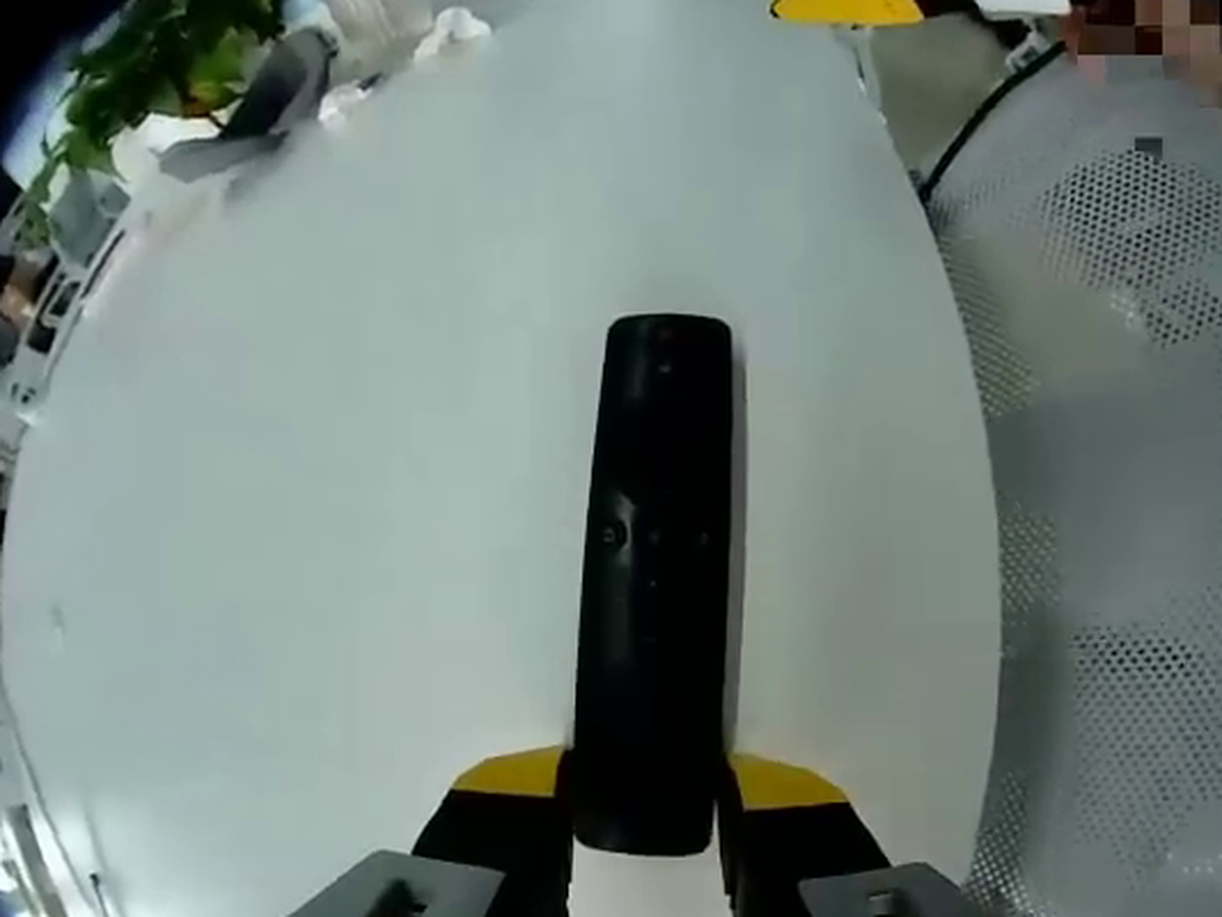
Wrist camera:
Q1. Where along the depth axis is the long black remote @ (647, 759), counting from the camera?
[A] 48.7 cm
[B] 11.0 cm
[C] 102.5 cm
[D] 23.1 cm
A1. B

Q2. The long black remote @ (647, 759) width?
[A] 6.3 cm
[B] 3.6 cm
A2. B

